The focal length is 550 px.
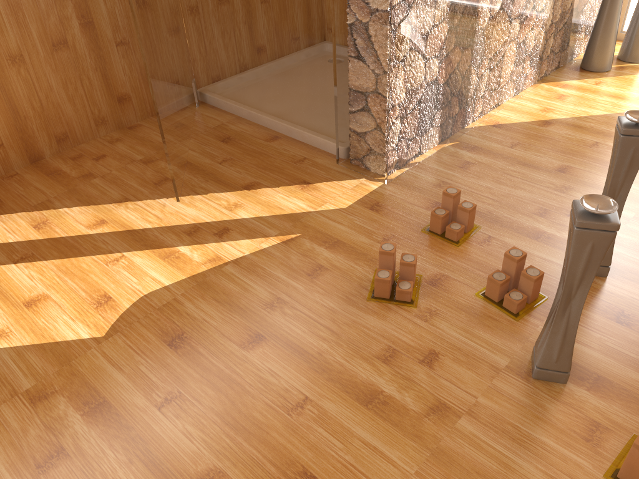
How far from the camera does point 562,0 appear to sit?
100 inches

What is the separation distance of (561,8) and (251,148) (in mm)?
1593

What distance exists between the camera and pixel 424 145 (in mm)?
2143

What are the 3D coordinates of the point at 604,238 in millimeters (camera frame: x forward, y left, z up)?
(1049, -541, 2)

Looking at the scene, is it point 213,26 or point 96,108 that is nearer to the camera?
point 96,108

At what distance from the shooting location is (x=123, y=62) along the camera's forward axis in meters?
2.44

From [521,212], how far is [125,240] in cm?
133

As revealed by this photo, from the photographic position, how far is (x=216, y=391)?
133cm

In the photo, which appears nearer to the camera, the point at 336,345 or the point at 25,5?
the point at 336,345

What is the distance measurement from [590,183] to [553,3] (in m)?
1.00

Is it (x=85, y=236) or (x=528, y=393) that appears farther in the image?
(x=85, y=236)

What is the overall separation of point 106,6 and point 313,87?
3.34ft

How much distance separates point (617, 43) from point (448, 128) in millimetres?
1642

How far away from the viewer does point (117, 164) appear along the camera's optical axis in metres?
2.28

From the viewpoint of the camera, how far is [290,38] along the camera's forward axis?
3.10m

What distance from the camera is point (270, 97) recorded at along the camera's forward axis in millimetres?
2731

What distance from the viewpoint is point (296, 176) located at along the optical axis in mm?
2132

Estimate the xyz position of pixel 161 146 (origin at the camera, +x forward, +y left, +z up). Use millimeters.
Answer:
(2390, 683, 400)

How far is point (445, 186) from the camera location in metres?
2.02

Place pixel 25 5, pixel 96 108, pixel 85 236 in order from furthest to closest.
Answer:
pixel 96 108 → pixel 25 5 → pixel 85 236

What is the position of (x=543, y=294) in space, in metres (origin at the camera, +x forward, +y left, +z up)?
(1.54, -0.63, -0.15)

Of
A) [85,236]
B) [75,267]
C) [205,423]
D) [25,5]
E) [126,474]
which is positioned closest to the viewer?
[126,474]

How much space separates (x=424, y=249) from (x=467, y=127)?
0.85 meters
